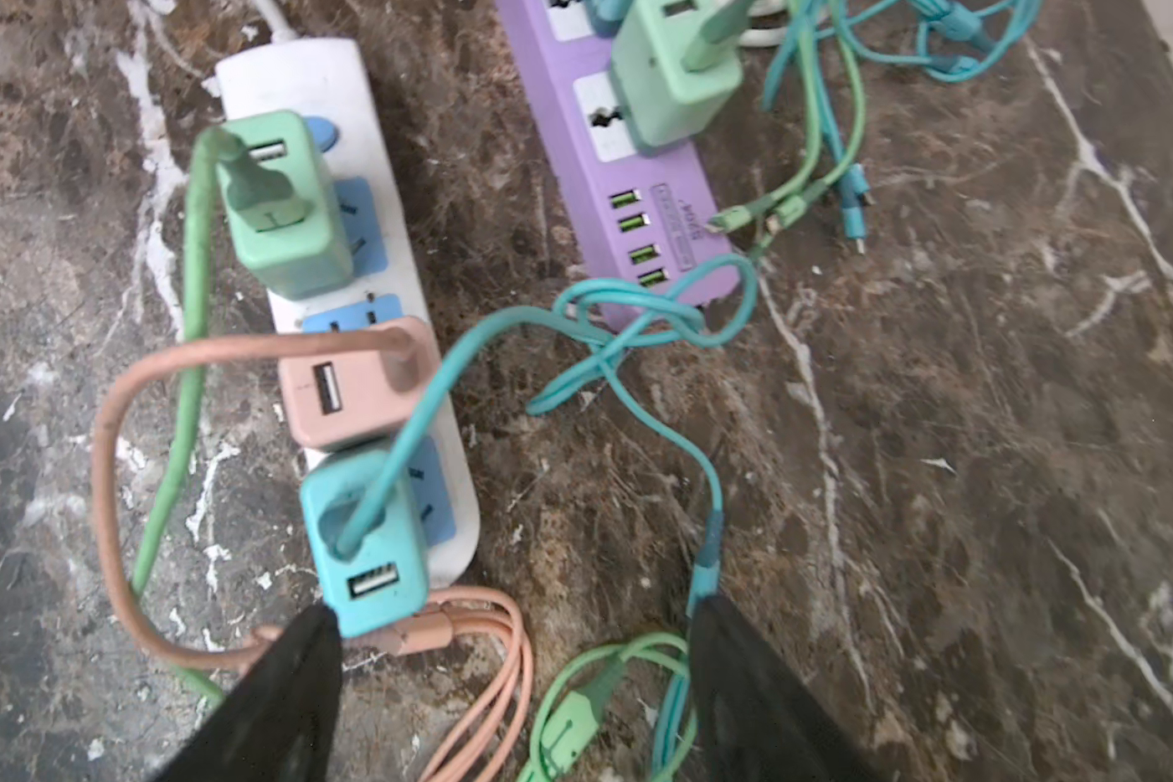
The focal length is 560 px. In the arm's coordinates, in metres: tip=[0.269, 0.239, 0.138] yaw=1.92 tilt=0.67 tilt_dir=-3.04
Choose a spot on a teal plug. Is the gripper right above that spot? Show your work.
Teal plug: pixel (375, 583)
Where the gripper would land: (453, 522)
Gap right in the picture ≈ -0.024 m
Gap up in the picture ≈ -0.005 m
Picture right, in the arm's axes = (cos(yaw), sin(yaw)) = (cos(1.92), sin(1.92)) = (-0.342, 0.940)
Picture up, in the arm's axes = (-sin(yaw), cos(yaw)) = (-0.940, -0.342)
Move = gap right · picture right + gap up · picture up = -0.024 · (-0.342, 0.940) + (-0.005) · (-0.940, -0.342) = (0.013, -0.021) m
Target = tip + move = (0.269, 0.239) + (0.013, -0.021) = (0.282, 0.218) m
Distance to move = √(0.013² + (-0.021)²) = 0.025 m
Lined up (within 0.02 m)? 0.025 ≥ 0.02, so no
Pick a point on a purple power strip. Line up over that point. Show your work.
Purple power strip: pixel (648, 192)
Where the gripper would land: (453, 522)
Gap right in the picture ≈ 0.074 m
Gap up in the picture ≈ 0.115 m
Picture right, in the arm's axes = (cos(yaw), sin(yaw)) = (cos(1.92), sin(1.92)) = (-0.342, 0.940)
Picture up, in the arm's axes = (-sin(yaw), cos(yaw)) = (-0.940, -0.342)
Move = gap right · picture right + gap up · picture up = 0.074 · (-0.342, 0.940) + 0.115 · (-0.940, -0.342) = (-0.133, 0.030) m
Target = tip + move = (0.269, 0.239) + (-0.133, 0.030) = (0.136, 0.269) m
Distance to move = √((-0.133)² + 0.030²) = 0.136 m
Lined up to begin with (within 0.02 m)? 0.136 ≥ 0.02, so no
